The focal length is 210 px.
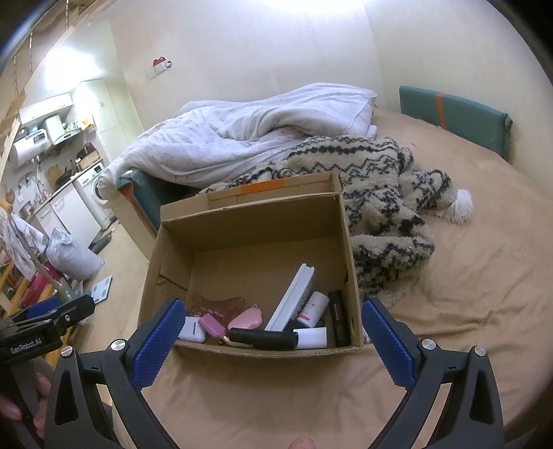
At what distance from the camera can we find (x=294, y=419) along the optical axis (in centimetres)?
18.8

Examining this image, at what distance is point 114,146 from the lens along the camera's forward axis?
2.373 meters

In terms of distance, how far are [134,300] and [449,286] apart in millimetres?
1462

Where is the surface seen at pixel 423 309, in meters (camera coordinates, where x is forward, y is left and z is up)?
(0.245, -0.218, -0.103)

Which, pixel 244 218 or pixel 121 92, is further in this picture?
pixel 121 92

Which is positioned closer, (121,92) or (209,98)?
(209,98)

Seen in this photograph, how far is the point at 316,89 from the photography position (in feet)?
3.460

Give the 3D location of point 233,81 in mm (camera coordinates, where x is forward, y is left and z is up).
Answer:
(1323, 334, 1259)

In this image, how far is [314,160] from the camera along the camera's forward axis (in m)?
0.473

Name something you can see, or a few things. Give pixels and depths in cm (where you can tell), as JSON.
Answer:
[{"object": "fuzzy zigzag blanket", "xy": [380, 180], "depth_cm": 37.5}, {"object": "tan bed", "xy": [467, 294]}]

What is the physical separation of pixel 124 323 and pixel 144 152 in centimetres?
100.1

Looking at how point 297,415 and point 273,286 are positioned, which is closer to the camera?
point 297,415

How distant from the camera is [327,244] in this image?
1.114 ft

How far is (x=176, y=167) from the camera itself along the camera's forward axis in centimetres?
56.8

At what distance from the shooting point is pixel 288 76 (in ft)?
4.327

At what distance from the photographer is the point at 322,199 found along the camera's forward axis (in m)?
0.264

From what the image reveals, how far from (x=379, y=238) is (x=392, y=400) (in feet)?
0.737

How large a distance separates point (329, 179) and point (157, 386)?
0.506m
